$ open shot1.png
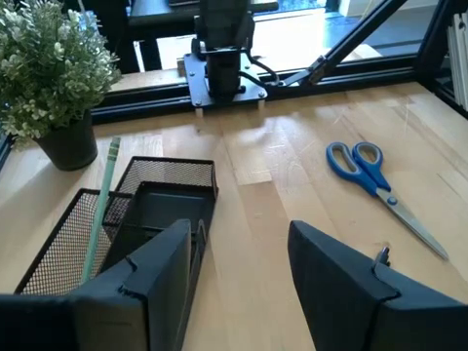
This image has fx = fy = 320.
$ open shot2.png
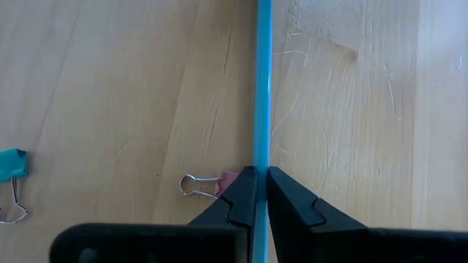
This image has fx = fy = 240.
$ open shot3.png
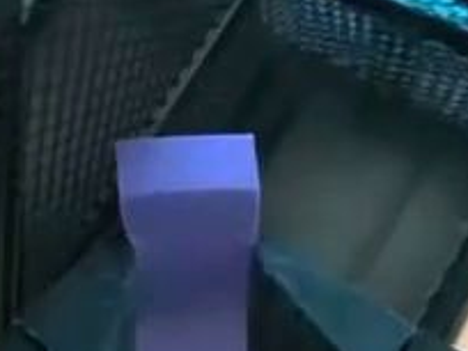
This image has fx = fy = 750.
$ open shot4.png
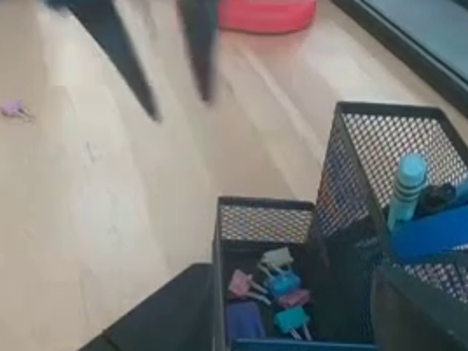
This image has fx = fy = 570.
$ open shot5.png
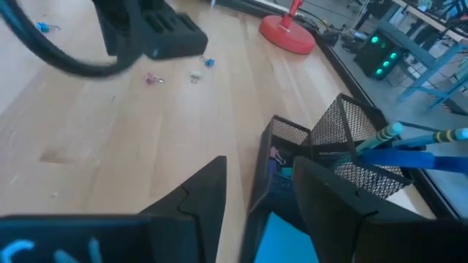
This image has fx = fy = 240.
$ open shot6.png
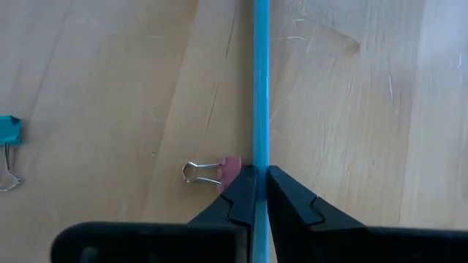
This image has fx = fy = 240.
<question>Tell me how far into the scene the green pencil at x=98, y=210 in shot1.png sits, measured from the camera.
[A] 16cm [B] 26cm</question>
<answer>[B]</answer>
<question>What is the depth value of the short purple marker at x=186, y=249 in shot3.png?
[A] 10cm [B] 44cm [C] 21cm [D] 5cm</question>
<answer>[A]</answer>
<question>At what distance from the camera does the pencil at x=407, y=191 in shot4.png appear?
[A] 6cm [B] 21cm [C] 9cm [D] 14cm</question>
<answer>[B]</answer>
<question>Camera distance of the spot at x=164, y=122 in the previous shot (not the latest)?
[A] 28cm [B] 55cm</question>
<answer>[A]</answer>
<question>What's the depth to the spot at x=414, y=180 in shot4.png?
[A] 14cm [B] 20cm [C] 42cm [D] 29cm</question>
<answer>[B]</answer>
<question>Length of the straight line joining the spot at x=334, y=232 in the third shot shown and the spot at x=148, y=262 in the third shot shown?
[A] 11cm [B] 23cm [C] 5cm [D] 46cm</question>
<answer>[C]</answer>
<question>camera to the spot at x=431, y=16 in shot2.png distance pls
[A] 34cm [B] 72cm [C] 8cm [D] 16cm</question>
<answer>[D]</answer>
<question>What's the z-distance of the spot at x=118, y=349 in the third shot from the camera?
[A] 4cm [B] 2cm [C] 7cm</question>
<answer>[C]</answer>
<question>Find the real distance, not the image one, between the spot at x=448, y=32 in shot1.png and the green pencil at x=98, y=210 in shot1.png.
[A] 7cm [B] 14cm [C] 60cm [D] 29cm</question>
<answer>[C]</answer>
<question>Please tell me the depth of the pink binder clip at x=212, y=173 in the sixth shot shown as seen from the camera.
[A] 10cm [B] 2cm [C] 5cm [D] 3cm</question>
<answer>[A]</answer>
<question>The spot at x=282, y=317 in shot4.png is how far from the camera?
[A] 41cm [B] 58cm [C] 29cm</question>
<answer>[C]</answer>
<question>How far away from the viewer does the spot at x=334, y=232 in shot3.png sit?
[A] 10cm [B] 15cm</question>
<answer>[B]</answer>
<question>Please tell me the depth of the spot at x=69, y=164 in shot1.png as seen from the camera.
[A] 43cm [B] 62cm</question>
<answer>[A]</answer>
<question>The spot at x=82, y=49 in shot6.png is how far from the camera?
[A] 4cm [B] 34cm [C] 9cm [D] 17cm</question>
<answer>[C]</answer>
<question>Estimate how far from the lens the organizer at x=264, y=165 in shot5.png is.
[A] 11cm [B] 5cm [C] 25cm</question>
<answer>[C]</answer>
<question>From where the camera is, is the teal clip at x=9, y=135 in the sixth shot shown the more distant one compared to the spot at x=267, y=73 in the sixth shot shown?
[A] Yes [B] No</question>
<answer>[B]</answer>
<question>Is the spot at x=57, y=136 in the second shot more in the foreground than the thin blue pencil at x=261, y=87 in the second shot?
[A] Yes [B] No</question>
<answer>[A]</answer>
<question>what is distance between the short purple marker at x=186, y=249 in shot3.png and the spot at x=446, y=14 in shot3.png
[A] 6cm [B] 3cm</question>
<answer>[A]</answer>
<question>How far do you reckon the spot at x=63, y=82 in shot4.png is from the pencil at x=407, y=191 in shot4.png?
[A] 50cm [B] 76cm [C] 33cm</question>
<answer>[C]</answer>
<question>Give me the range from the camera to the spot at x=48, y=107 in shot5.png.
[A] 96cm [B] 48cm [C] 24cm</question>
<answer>[C]</answer>
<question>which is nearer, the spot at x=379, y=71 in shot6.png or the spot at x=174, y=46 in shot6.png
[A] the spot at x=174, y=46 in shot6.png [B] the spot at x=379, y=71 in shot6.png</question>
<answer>[A]</answer>
